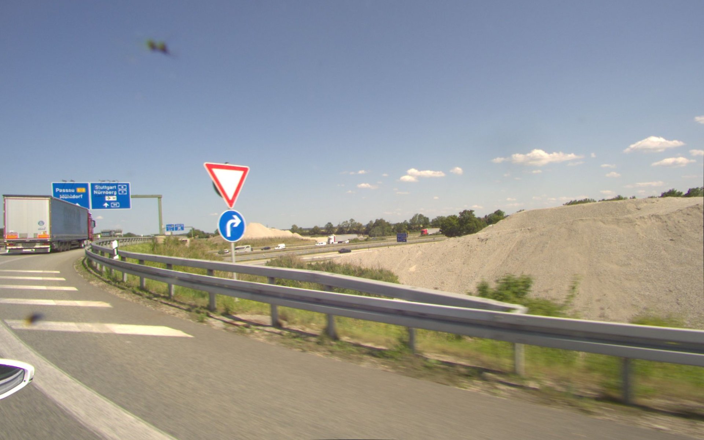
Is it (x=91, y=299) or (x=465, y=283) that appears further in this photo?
(x=465, y=283)

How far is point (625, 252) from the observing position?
25.5m

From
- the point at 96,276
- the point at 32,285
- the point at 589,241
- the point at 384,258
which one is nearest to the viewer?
the point at 32,285

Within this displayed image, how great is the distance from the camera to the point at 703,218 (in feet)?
84.5

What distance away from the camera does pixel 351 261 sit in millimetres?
56887

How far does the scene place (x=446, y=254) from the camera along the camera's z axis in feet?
133

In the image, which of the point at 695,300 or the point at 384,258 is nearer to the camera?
the point at 695,300

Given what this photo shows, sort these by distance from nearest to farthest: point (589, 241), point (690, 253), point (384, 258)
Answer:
point (690, 253) < point (589, 241) < point (384, 258)

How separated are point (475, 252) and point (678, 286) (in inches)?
645

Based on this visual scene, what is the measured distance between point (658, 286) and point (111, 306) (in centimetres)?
2855

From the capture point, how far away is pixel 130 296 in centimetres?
903

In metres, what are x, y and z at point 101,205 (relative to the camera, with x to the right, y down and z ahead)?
(-38.94, -3.16, 55.86)

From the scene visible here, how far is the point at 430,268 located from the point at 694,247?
2154 cm

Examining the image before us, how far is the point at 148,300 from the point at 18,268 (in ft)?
36.0

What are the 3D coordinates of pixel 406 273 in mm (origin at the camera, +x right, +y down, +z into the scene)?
(6315, 5220, 41718)

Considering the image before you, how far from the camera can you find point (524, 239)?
3289 cm

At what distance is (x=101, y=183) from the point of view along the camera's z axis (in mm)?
55896

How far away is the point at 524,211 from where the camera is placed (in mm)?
47194

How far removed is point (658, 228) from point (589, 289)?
7.78 m

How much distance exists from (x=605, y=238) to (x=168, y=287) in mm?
29806

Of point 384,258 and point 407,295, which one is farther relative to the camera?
point 384,258

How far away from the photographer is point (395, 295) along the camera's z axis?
126 feet

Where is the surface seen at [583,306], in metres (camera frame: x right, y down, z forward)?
(14.97, 4.98, 23.37)
